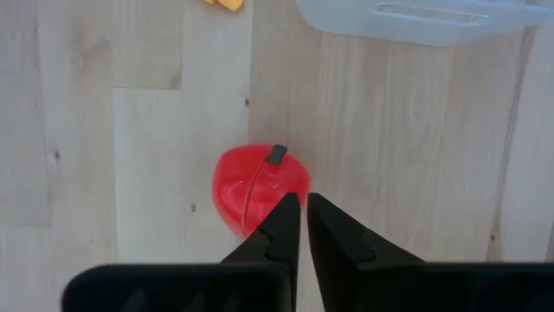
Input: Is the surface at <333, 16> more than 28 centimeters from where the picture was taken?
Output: No.
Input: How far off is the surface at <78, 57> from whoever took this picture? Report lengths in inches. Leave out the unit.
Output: 7.2
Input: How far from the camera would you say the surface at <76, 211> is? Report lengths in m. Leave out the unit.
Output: 0.194
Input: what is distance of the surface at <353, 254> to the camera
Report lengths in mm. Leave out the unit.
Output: 62
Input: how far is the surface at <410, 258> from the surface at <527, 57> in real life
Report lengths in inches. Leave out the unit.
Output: 8.4
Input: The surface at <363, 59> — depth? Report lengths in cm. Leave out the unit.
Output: 18.8
